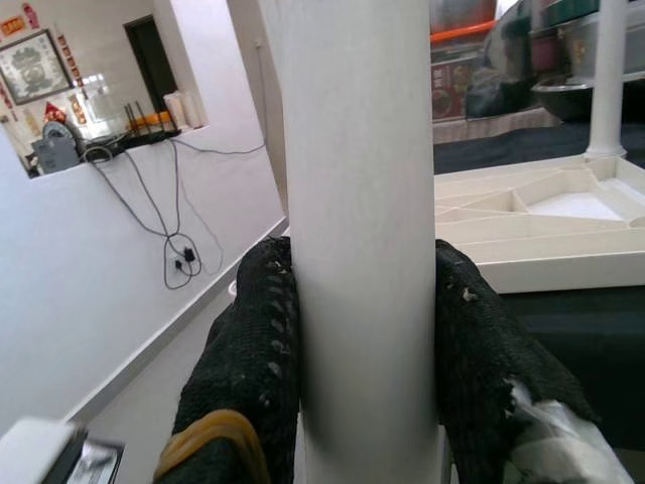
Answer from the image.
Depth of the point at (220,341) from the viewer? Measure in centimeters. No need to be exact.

6

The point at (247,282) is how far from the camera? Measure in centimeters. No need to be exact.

8

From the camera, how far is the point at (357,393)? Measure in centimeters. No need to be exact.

7

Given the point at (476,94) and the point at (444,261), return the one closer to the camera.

point at (444,261)

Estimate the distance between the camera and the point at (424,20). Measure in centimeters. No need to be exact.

7

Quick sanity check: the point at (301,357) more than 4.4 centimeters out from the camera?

yep

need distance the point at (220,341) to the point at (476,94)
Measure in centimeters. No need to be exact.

137

